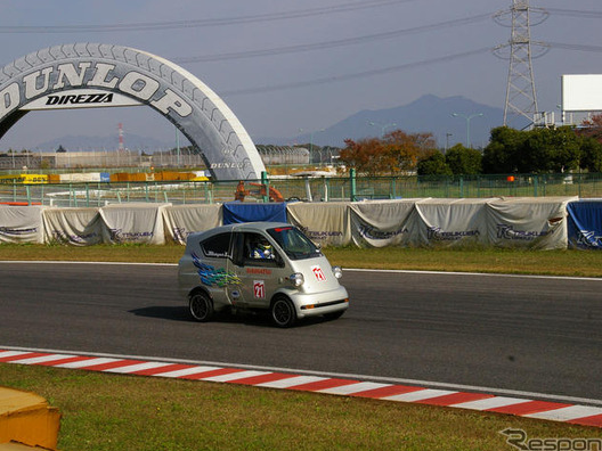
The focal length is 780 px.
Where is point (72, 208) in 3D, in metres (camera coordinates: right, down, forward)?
(-9.53, -0.69, 32.44)

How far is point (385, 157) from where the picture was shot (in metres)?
64.1

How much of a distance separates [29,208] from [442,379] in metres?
27.3

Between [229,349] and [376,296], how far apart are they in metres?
5.59

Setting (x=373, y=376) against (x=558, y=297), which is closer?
(x=373, y=376)

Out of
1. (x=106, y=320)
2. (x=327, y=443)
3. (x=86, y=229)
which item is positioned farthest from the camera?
(x=86, y=229)

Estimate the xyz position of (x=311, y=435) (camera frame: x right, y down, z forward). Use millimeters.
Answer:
(108, 2112, 7873)

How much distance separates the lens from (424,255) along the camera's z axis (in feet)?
82.1

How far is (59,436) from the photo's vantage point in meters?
7.96

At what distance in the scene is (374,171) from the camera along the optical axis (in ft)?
209

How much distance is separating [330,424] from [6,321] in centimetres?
968

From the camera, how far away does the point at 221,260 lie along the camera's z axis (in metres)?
14.8

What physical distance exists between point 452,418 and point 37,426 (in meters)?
4.75

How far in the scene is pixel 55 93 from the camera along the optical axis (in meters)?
53.1

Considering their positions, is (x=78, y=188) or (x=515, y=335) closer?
(x=515, y=335)

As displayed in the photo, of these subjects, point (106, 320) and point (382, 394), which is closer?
point (382, 394)

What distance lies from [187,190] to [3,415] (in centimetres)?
3397

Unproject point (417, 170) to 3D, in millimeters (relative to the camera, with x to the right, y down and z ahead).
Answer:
(8372, -3964, 56327)

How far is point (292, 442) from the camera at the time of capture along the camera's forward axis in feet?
25.2

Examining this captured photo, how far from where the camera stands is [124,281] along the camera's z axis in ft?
69.7

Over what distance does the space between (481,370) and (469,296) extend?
21.5 feet

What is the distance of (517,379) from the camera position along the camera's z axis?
32.8 ft

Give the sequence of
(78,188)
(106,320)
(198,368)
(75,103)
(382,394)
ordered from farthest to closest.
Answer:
(75,103) > (78,188) > (106,320) > (198,368) > (382,394)
